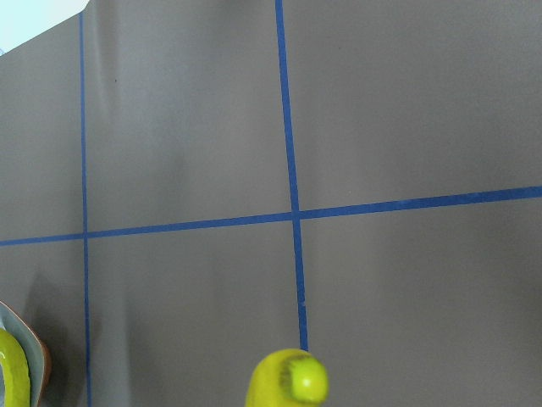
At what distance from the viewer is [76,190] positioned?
68.6 centimetres

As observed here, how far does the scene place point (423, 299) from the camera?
39.5 centimetres

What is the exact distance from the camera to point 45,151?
2.428 feet

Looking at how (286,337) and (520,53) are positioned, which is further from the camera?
(286,337)

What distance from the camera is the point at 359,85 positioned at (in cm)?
43.7

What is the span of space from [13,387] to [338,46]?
0.68m

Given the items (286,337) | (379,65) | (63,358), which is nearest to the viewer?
(379,65)

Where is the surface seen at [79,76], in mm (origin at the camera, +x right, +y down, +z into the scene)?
(-343, -224, 697)

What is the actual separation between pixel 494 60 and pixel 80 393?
2.490 feet

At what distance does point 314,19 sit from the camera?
18.44 inches

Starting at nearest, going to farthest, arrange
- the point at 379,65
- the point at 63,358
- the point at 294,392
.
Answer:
the point at 294,392
the point at 379,65
the point at 63,358

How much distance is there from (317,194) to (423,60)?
0.18 meters

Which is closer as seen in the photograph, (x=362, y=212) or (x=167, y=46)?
(x=362, y=212)

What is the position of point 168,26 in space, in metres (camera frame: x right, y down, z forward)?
(-0.156, -0.265, 0.590)

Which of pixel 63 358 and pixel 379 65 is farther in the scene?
pixel 63 358

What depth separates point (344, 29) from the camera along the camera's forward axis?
1.473 ft

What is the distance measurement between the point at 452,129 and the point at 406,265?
0.476 feet

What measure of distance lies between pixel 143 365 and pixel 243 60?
0.46 metres

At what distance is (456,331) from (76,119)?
0.67m

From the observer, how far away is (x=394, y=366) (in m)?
0.41

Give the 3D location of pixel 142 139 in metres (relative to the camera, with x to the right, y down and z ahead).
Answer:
(-0.200, -0.097, 0.608)

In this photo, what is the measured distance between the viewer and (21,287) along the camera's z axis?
2.499ft

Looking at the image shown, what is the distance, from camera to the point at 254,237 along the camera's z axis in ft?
1.63
